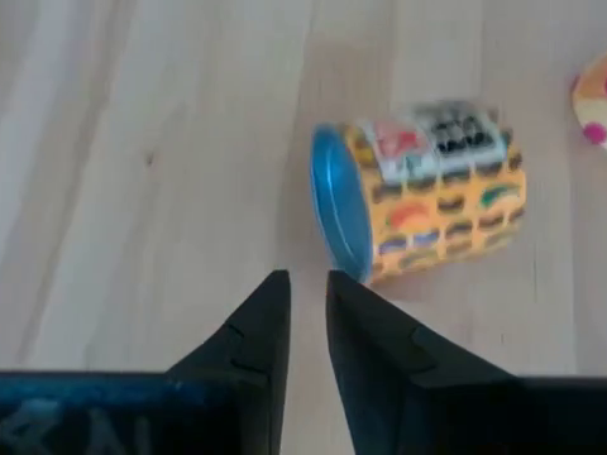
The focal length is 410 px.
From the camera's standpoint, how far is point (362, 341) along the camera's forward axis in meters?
0.08

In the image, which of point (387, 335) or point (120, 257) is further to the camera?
point (120, 257)

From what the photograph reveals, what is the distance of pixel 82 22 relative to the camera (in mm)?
205

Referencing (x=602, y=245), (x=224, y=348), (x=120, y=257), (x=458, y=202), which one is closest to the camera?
(x=224, y=348)

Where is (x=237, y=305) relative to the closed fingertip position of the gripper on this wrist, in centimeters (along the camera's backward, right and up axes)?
(-6.9, -2.9, -1.6)

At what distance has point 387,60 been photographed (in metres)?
0.23

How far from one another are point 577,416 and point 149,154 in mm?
190

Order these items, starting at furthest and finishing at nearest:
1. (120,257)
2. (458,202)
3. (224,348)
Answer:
(120,257), (458,202), (224,348)

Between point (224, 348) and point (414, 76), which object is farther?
point (414, 76)

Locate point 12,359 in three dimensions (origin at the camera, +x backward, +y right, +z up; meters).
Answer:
(-0.159, -0.122, -0.056)

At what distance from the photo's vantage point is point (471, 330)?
0.19m

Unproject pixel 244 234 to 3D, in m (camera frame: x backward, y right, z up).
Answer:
(-0.188, -0.028, -0.003)

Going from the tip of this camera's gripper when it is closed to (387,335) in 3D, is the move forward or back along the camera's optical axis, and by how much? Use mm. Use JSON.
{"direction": "back", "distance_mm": 37}

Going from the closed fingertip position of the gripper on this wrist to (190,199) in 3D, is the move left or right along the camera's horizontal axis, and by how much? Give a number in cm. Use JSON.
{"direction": "left", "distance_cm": 5.3}

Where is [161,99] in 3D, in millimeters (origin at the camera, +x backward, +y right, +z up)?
(-200, -72, 65)

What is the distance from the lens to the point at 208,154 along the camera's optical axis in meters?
0.20

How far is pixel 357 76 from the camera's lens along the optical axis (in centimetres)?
22.0

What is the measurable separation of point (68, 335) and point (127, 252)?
4.3 centimetres

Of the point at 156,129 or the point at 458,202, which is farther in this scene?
the point at 156,129

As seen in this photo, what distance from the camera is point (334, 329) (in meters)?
0.09

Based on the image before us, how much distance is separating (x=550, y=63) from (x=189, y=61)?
0.653 feet

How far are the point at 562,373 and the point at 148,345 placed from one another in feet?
0.60

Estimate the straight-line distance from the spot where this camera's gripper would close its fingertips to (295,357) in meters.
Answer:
0.08

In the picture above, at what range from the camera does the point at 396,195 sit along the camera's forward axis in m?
0.14

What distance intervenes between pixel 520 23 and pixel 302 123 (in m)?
0.14

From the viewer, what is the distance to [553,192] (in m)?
0.22

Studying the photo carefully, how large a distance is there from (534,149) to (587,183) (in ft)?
0.10
